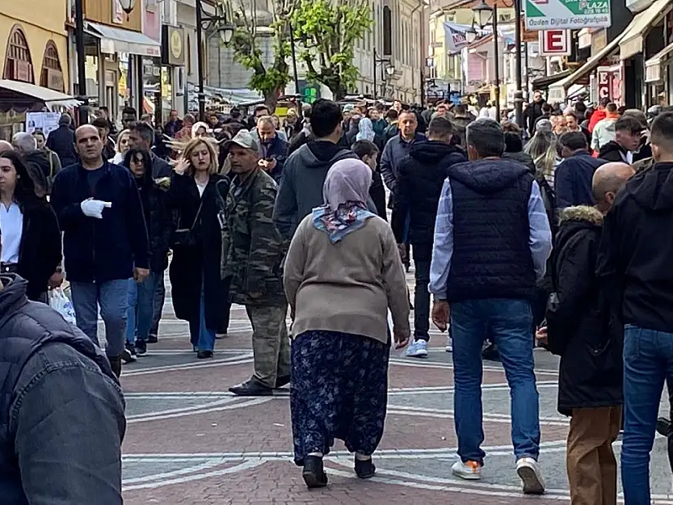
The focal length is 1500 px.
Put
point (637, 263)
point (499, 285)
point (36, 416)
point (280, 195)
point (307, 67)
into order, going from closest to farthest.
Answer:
point (36, 416) → point (637, 263) → point (499, 285) → point (280, 195) → point (307, 67)

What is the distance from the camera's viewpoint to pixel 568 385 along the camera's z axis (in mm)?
6466

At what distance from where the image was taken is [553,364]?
1161 centimetres

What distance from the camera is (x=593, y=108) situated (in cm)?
3088

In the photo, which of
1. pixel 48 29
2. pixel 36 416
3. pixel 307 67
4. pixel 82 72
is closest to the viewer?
pixel 36 416

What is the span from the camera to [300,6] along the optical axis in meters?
60.1

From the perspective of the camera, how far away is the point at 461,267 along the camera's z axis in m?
7.49

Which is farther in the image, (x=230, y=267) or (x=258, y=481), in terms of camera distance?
(x=230, y=267)

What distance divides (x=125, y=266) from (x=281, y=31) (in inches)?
1929

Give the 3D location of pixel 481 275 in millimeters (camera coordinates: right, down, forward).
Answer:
(720, 113, 7450)

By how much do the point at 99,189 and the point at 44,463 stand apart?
798 centimetres

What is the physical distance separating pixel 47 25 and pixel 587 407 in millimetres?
30449

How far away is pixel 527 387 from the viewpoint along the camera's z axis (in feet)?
24.8

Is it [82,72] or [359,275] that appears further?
[82,72]

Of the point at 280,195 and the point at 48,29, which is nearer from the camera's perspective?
the point at 280,195

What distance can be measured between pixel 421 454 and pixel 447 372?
9.45 feet

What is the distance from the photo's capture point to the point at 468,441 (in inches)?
302

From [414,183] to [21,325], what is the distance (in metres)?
9.15

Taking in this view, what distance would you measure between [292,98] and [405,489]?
4038 cm

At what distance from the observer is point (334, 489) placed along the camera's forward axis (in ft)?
25.0

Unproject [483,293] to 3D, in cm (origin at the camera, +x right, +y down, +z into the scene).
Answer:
(73, 21, 745)

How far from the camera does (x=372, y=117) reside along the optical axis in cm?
3224

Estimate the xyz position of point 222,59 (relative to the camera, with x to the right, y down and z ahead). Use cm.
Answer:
(-572, -969, 7525)
